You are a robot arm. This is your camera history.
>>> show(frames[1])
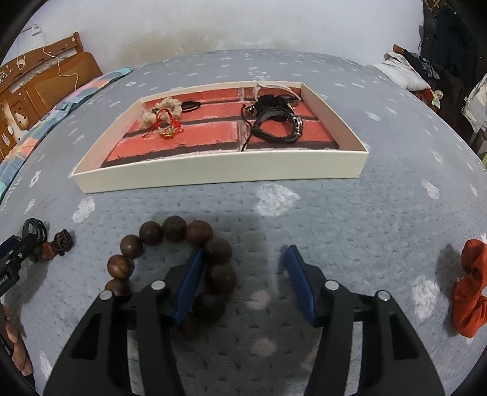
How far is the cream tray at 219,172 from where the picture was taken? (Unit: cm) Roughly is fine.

Its depth is about 16 centimeters.

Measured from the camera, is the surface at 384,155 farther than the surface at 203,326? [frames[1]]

yes

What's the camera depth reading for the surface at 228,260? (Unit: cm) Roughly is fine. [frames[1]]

That's 11 centimeters.

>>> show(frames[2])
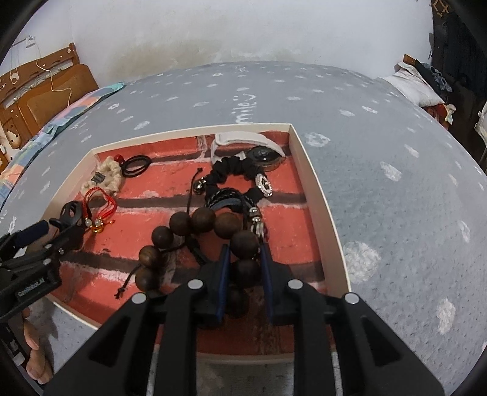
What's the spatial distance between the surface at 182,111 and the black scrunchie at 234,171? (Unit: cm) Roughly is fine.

roughly 29 centimeters

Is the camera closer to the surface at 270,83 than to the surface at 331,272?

no

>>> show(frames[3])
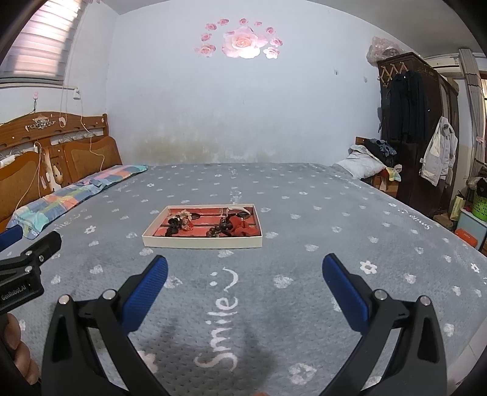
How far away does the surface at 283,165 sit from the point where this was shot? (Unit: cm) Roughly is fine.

Estimated at 162 centimeters.

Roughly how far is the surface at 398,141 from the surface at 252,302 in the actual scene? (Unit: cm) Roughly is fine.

~206 centimeters

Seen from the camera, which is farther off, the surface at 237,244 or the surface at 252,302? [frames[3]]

The surface at 237,244 is deeper.

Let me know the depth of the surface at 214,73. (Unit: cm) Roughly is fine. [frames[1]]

50 centimeters from the camera.

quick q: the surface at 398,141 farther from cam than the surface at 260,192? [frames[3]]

yes

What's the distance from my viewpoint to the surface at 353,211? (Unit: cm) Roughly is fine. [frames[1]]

14 centimeters, roughly.

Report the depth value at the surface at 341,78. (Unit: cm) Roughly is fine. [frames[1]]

That's 48 centimeters.

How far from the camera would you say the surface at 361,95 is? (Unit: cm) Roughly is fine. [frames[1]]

It's about 37 centimeters away.

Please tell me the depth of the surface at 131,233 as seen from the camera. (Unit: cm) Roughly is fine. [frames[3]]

I'd say 52 centimeters.

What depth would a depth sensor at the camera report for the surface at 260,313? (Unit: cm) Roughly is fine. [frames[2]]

11 centimeters from the camera.

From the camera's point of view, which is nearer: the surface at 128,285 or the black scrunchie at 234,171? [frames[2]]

The surface at 128,285, I think.

